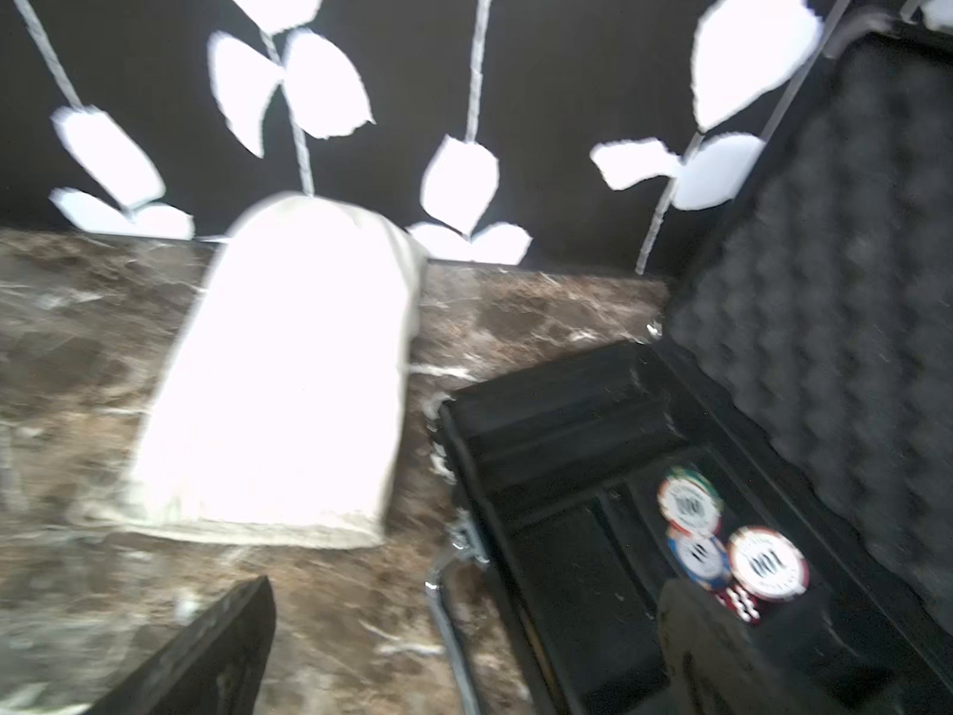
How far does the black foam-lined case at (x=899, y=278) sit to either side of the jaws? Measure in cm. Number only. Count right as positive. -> 23.3
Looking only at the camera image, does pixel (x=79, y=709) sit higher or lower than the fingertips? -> lower
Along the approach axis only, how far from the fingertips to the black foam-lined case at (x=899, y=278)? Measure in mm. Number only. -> 151
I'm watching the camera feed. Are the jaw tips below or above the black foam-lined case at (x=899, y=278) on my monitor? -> below
